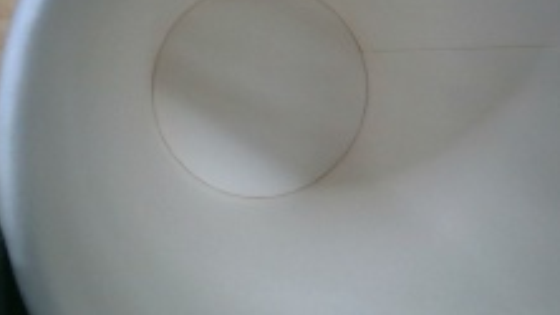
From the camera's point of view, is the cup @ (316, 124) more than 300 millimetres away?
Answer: No.
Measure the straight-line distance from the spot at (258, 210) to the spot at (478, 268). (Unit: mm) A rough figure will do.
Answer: The distance of the spot at (258, 210) from the spot at (478, 268) is about 47 millimetres.
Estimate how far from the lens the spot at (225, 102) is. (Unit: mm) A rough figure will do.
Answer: The spot at (225, 102) is at a depth of 122 millimetres.
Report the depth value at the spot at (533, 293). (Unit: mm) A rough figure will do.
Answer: The spot at (533, 293) is at a depth of 81 millimetres.
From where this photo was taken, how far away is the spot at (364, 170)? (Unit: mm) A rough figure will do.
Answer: The spot at (364, 170) sits 119 millimetres from the camera.
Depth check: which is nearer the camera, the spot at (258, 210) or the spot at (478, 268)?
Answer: For the spot at (258, 210) versus the spot at (478, 268), closer to the camera is the spot at (478, 268).
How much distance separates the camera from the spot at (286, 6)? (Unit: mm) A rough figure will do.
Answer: In camera coordinates, the spot at (286, 6) has a depth of 116 millimetres.
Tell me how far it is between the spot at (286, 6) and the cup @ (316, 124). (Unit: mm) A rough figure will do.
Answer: Straight-line distance, the spot at (286, 6) to the cup @ (316, 124): 28 millimetres.
